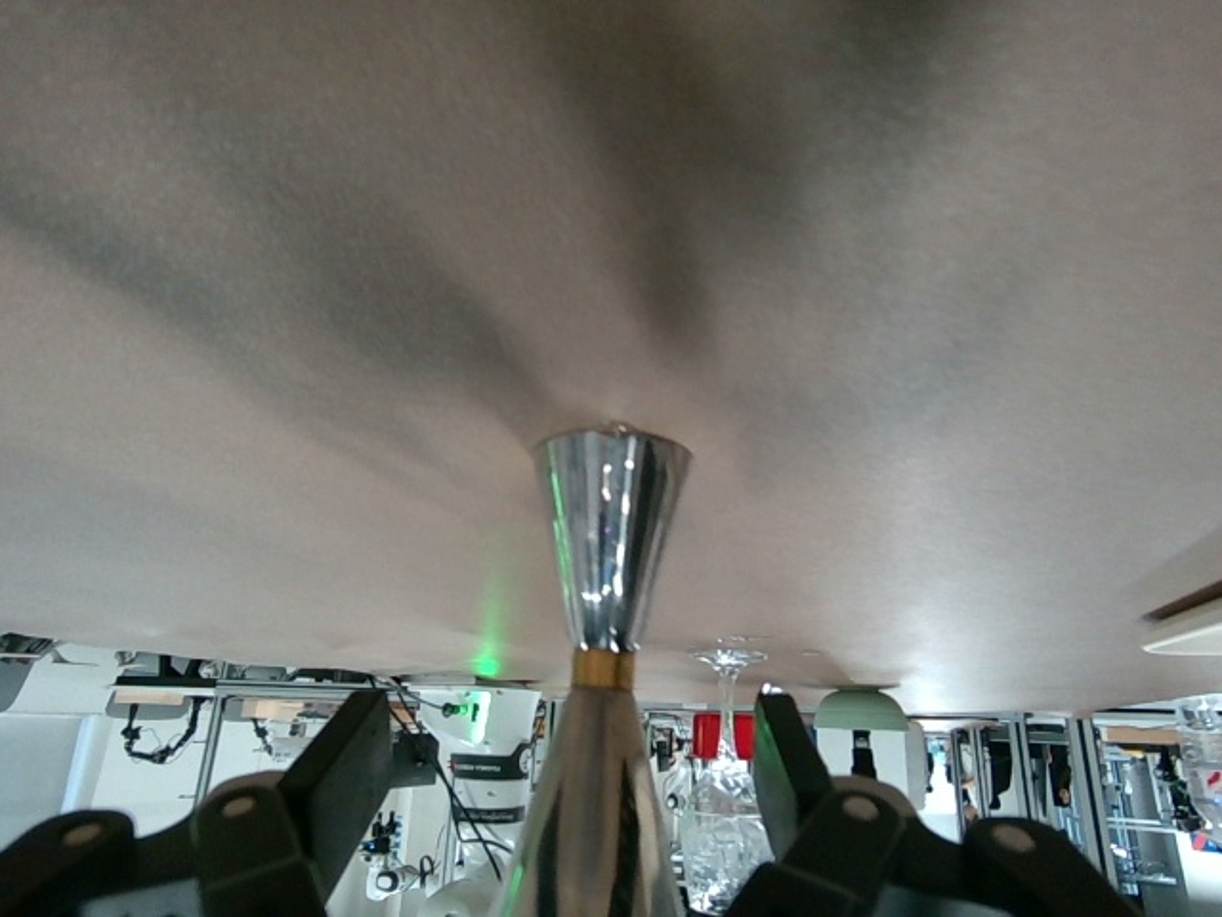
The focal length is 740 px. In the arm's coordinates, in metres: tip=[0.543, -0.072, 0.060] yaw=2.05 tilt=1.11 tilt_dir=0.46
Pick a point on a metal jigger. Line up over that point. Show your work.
Metal jigger: pixel (596, 845)
Going straight down, the gripper lands at: (573, 673)
Offset right in the picture ≈ 0.007 m
Offset up in the picture ≈ 0.014 m (measured parallel to the ground, though from here the point appears below the landing spot)
Picture right, in the arm's axes = (cos(yaw), sin(yaw)) = (cos(2.05), sin(2.05)) = (-0.461, 0.887)
Picture up, in the arm's axes = (-sin(yaw), cos(yaw)) = (-0.887, -0.461)
Move = offset right · picture right + offset up · picture up = 0.007 · (-0.461, 0.887) + 0.014 · (-0.887, -0.461) = (-0.016, 0.000) m
New position = tip + move = (0.543, -0.072) + (-0.016, 0.000) = (0.527, -0.072) m
Length of the move = √((-0.016)² + 0.000²) = 0.016 m
Lined up to begin with (within 0.02 m)? 0.016 < 0.02, so yes
